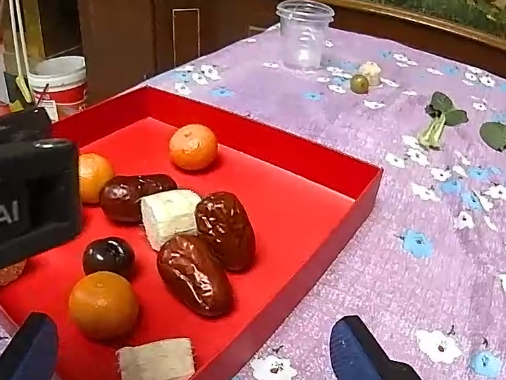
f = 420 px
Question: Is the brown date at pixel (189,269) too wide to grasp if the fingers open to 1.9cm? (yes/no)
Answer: yes

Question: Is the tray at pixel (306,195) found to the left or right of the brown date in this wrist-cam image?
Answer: right

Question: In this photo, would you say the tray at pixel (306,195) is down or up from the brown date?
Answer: up

